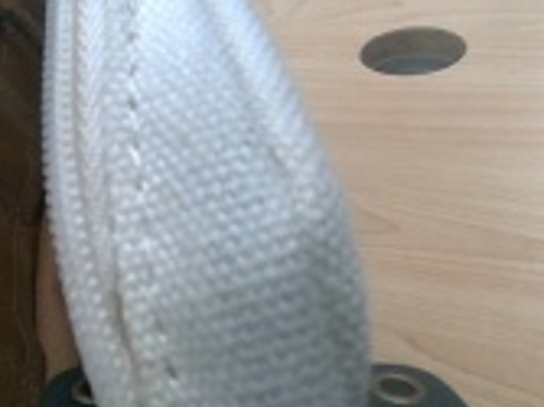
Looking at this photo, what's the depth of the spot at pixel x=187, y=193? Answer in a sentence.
That's 7.0cm.
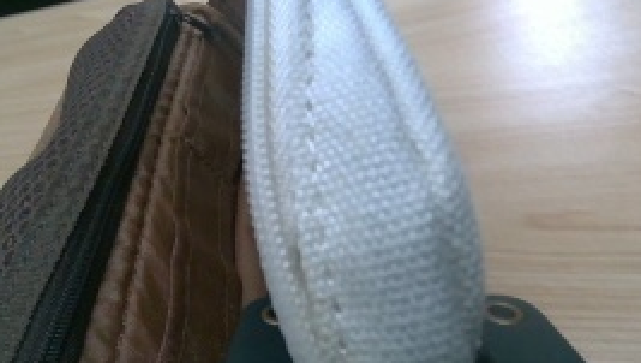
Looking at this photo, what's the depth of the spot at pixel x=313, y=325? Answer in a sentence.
That's 6.5cm.
